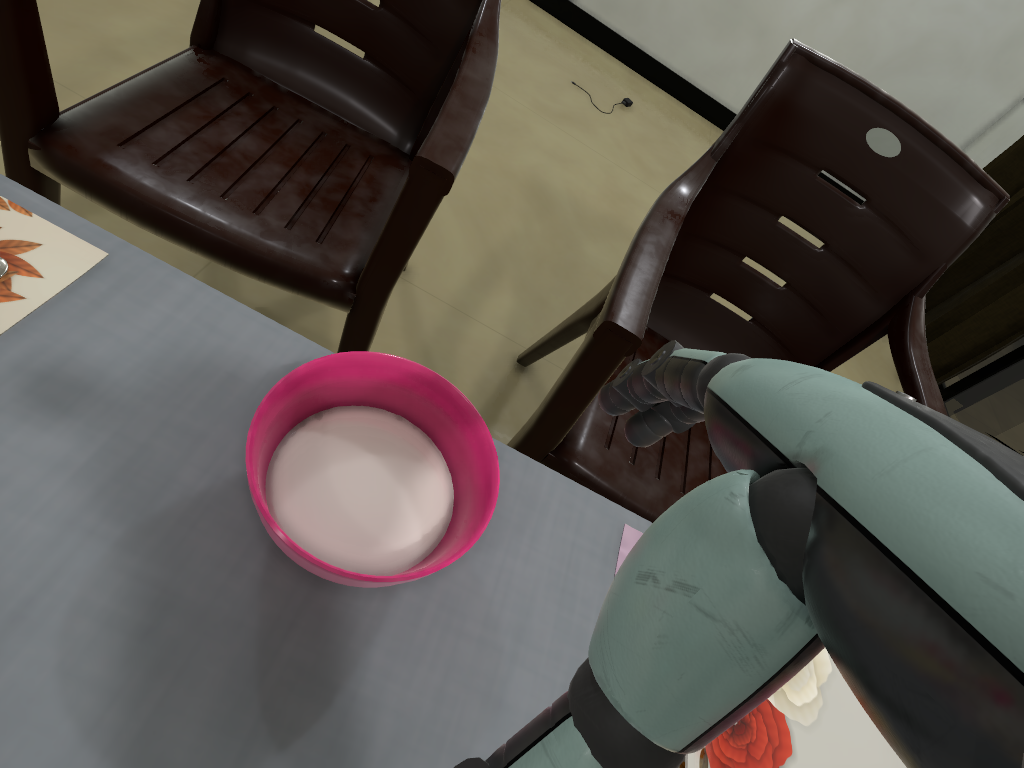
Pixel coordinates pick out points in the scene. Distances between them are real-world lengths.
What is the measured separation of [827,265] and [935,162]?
19.8cm

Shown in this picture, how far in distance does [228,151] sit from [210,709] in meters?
0.844

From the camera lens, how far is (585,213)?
198.2 cm

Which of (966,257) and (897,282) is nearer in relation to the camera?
(897,282)

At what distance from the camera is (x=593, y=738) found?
3.21 inches

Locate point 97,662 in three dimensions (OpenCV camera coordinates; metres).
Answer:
(-0.146, 0.098, 0.202)

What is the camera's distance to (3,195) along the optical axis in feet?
0.925

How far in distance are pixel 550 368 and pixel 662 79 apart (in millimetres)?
2280

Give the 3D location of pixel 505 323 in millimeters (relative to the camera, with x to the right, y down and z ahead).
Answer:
(-17, -158, 1496)

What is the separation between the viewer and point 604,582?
31.0 cm

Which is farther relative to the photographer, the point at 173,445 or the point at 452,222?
the point at 452,222

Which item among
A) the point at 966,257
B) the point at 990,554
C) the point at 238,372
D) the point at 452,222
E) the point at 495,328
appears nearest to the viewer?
the point at 990,554

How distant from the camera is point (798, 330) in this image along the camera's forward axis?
1023 mm

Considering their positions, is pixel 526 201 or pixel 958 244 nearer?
pixel 958 244

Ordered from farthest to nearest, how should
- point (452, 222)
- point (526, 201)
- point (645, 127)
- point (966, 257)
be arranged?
1. point (645, 127)
2. point (966, 257)
3. point (526, 201)
4. point (452, 222)

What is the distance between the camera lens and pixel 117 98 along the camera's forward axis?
31.34 inches

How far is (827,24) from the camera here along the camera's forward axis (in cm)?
266.3

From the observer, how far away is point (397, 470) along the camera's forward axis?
0.265 meters

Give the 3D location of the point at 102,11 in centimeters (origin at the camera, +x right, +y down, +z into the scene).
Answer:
(-106.7, -97.0, 149.1)

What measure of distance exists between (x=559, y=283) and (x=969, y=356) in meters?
1.619

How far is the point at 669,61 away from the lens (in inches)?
115.73

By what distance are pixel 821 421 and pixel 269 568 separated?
0.758 feet

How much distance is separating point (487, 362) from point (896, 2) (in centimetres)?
267.6
